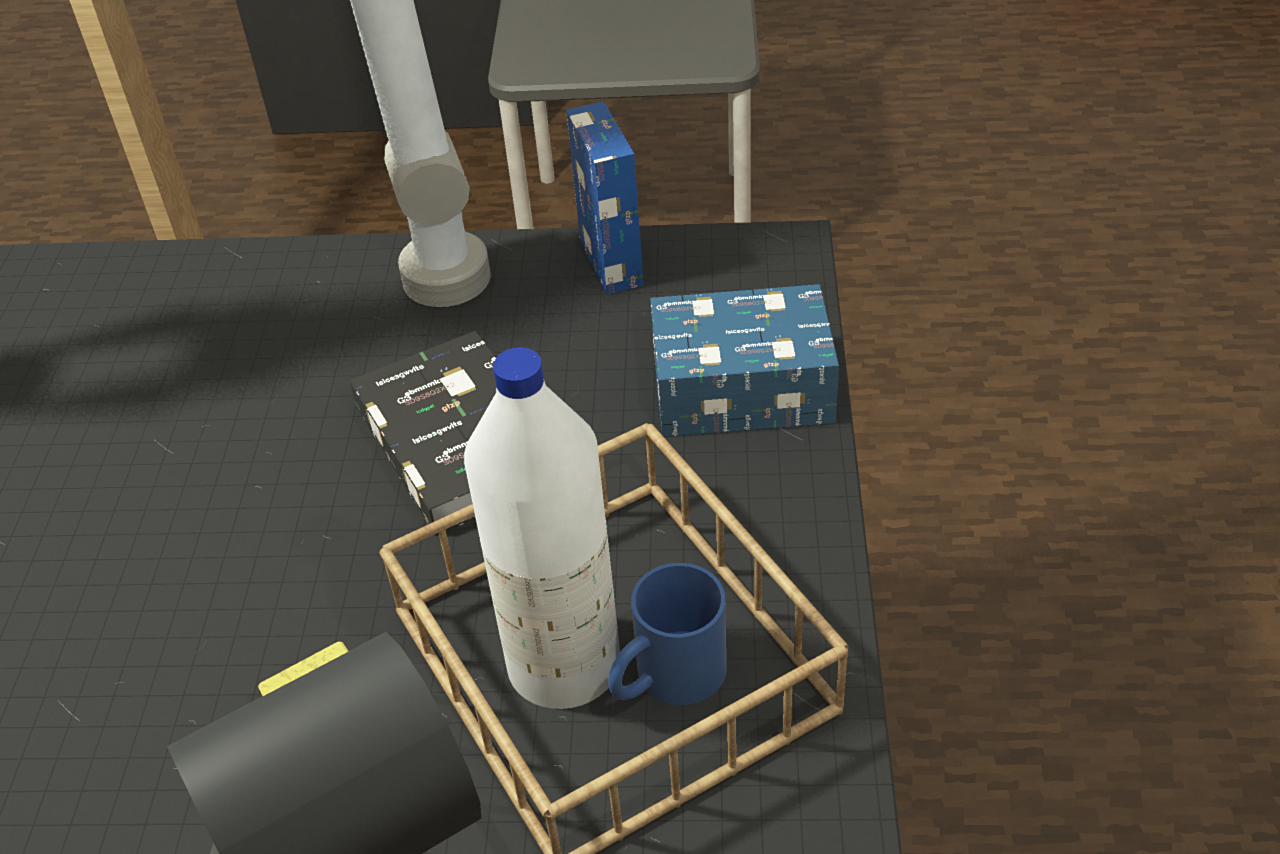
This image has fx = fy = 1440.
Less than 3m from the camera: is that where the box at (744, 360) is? yep
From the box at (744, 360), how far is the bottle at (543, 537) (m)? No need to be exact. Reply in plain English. Around 0.4m.
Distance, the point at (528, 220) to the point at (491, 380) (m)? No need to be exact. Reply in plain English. Somewhere around 1.3m.
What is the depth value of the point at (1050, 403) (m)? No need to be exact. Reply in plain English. 2.4m.
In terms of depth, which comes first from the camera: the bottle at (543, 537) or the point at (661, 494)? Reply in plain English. It's the bottle at (543, 537).
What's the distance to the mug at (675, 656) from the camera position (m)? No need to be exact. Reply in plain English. Depth: 1.0m.
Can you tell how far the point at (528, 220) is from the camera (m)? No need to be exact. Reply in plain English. Looks like 2.5m.
